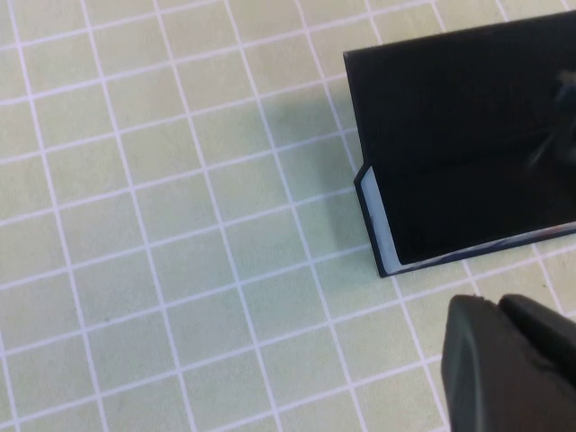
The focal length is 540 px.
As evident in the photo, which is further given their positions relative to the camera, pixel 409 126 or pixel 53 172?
pixel 53 172

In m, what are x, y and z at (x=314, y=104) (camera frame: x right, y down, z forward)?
(0.021, -0.084, 0.383)

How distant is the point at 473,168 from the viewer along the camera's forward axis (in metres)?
0.323

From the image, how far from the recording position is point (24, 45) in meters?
0.383

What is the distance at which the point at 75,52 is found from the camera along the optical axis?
384 millimetres

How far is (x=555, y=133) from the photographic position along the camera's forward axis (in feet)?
1.063

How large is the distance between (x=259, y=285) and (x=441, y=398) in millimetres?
131

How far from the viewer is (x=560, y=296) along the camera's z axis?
0.354 metres

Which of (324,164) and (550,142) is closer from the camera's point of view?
(550,142)

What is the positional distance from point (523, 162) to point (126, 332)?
26.0cm

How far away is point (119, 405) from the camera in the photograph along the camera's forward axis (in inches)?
12.85

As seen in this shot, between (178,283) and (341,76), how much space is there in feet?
0.608

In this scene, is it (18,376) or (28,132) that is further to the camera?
(28,132)

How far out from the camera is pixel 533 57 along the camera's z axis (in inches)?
13.10

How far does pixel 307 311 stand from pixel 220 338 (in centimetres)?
5.7

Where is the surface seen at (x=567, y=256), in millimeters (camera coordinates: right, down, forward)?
(186, 22, 360)

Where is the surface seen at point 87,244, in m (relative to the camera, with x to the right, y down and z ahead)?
(-0.126, 0.013, 0.350)

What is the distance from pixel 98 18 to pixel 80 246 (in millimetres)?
167

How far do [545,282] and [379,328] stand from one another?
114mm

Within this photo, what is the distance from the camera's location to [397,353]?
0.340 meters

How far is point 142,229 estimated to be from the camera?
0.354 m
